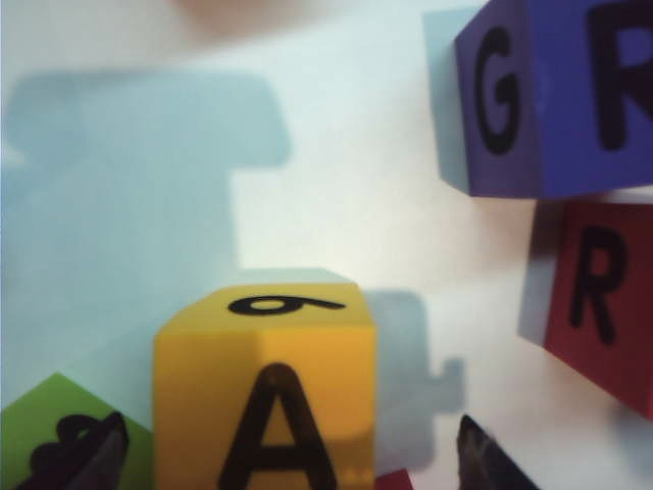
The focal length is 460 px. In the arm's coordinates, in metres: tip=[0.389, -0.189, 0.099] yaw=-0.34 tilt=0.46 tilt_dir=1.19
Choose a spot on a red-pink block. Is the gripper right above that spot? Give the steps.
Red-pink block: at (599, 332)
Spot straight below the gripper: (293, 413)
Error right in the image ≈ 0.083 m
Error up in the image ≈ 0.014 m
Image right, in the arm's axes = (cos(yaw), sin(yaw)) = (cos(-0.34), sin(-0.34)) = (0.943, -0.333)
Image up, in the arm's axes = (-sin(yaw), cos(yaw)) = (0.333, 0.943)
Move = error right × image right + error up × image up = 0.083 × (0.943, -0.333) + 0.014 × (0.333, 0.943) = (0.083, -0.014) m
New position = tip + move = (0.389, -0.189) + (0.083, -0.014) = (0.472, -0.203) m
Length of the move = √(0.083² + (-0.014)²) = 0.084 m
Lined up (within 0.02 m)? 0.084 ≥ 0.02, so no
